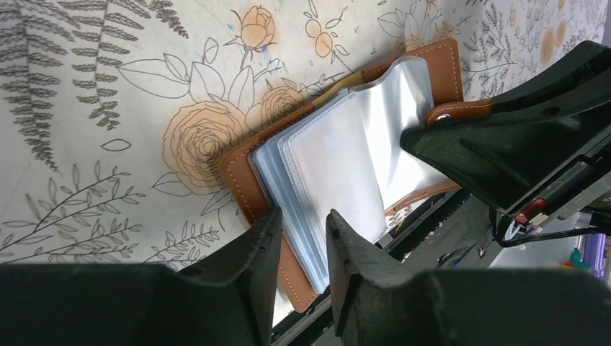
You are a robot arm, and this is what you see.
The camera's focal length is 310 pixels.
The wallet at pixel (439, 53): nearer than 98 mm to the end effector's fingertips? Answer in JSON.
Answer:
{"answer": false}
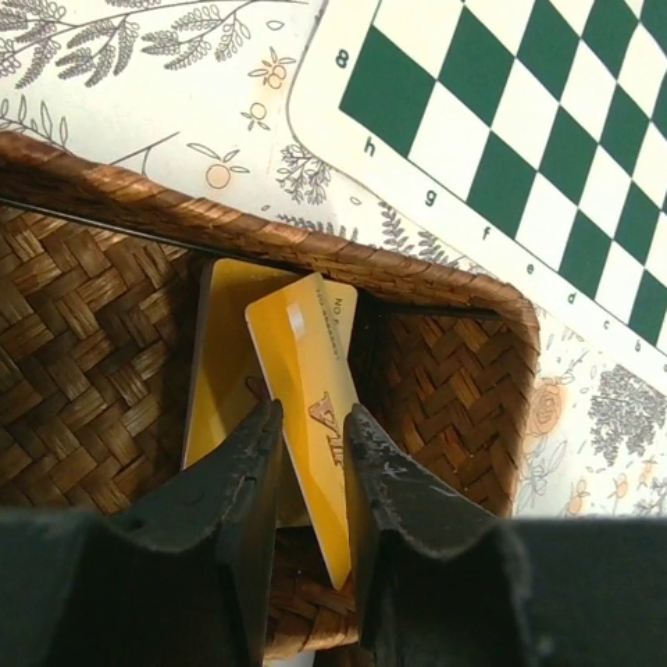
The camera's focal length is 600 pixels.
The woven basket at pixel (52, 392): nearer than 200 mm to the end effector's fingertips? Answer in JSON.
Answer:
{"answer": true}
